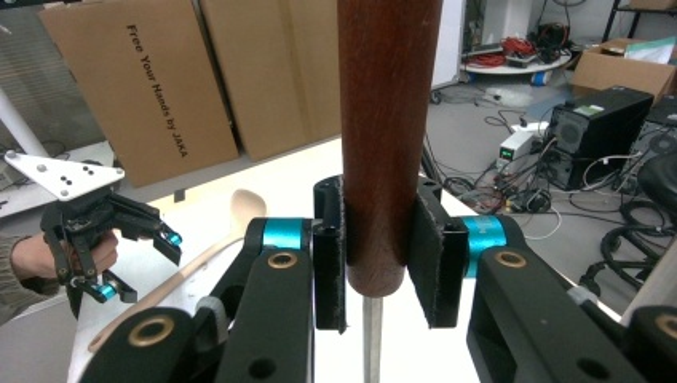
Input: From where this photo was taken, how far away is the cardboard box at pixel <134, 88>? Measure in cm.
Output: 173.2cm
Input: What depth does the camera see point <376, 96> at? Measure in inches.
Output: 2.9in
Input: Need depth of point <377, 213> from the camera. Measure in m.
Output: 0.091m
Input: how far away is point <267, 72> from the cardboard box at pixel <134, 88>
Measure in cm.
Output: 66.9cm
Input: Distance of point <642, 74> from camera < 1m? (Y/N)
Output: N
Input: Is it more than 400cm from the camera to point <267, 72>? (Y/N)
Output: N
